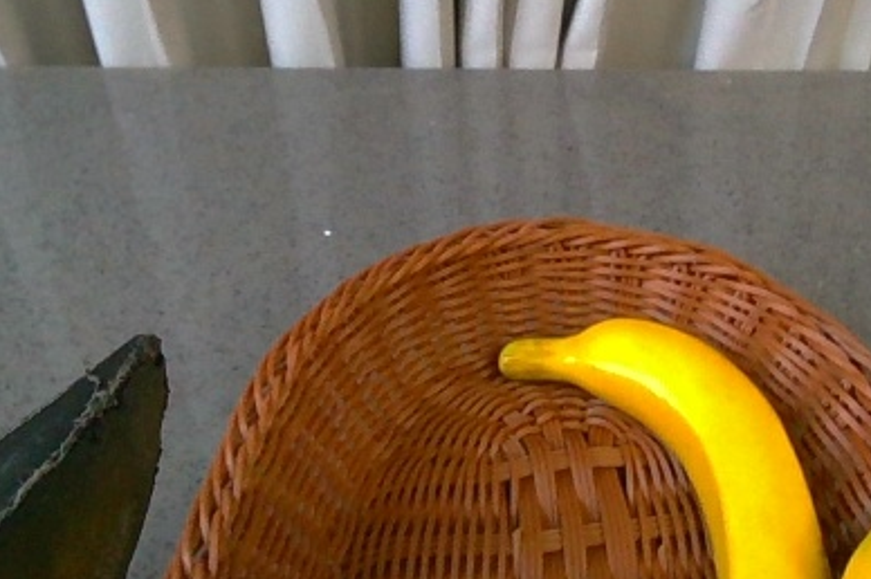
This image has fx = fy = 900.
how much further does the gripper need to advance to be level with the wicker basket near [414, 519]
[A] 0.09 m [B] 0.15 m [C] 0.24 m
-> [B] 0.15 m
do i go right to grab the wicker basket near [414, 519]?
[A] No [B] Yes
-> [A] No
Using the camera on my hand, how far up or down is the wicker basket near [414, 519] from where I point?
[A] down by 0.22 m [B] up by 0.22 m
-> [A] down by 0.22 m
